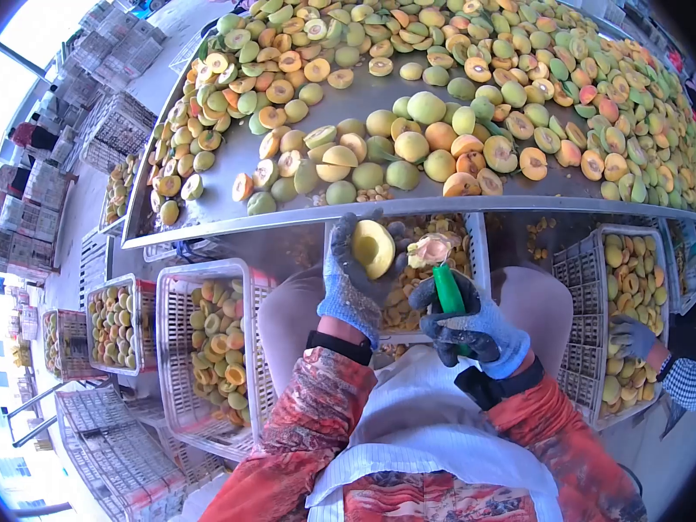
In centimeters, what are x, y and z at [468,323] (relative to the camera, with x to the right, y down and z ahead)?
(11.5, 5.8, 23.2)

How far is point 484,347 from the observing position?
228 millimetres

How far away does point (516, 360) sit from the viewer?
0.23 metres

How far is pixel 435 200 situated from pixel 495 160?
152mm

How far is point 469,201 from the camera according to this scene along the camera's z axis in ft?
1.20

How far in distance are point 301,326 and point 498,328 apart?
0.28 metres

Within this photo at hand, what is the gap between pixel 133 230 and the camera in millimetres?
581

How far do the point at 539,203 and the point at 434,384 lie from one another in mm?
364

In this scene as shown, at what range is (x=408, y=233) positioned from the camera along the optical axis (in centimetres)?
67.8

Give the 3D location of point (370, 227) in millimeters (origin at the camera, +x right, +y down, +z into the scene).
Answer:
(27, -38, 308)

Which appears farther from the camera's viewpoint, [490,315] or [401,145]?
[401,145]

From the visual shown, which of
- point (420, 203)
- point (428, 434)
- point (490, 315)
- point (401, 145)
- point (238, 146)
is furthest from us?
point (238, 146)

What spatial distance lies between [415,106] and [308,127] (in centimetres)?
26.7

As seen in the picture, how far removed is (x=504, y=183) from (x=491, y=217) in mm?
372

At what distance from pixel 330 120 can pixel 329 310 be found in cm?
48.3

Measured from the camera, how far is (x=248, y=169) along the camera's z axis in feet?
1.80

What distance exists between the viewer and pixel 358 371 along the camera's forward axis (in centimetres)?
26.7

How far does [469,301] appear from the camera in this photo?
250 millimetres

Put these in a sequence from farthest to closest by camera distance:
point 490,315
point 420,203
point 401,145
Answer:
point 401,145
point 420,203
point 490,315

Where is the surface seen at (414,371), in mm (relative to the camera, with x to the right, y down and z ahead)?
(126, 205, 459)

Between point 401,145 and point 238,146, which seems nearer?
point 401,145

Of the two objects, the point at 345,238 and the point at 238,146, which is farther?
the point at 238,146

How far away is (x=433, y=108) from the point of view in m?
0.43
